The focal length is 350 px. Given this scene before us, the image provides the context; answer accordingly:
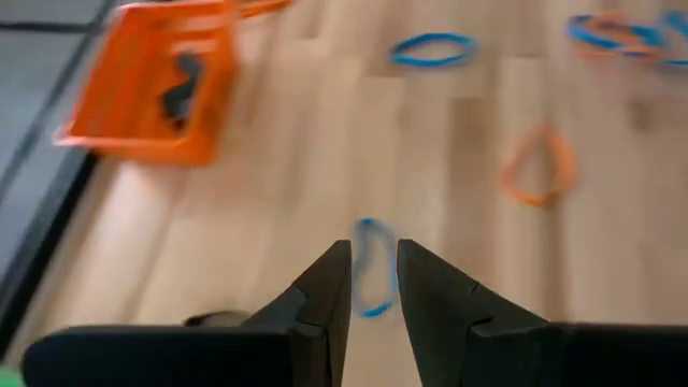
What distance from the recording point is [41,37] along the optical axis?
5.765 feet

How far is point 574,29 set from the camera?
0.313m

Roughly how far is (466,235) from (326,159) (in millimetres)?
129

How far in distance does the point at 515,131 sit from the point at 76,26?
2259 mm

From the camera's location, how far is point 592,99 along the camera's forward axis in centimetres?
29.0

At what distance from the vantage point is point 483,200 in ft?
0.882

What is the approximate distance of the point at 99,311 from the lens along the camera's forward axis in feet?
0.897

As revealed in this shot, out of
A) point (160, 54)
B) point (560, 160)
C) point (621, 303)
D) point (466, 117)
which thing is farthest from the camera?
point (160, 54)

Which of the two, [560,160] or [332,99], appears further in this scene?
[332,99]

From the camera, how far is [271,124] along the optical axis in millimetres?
322

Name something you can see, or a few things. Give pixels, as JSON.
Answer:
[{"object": "blue band", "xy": [373, 270]}]

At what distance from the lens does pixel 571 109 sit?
289 millimetres

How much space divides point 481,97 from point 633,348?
0.988ft

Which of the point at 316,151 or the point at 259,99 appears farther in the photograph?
the point at 259,99

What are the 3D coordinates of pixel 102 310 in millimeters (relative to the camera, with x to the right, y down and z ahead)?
(-193, 90, 273)

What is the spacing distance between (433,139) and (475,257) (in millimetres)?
104

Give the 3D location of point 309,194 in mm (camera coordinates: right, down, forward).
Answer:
(-31, -2, 290)

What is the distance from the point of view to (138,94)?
33.9 centimetres
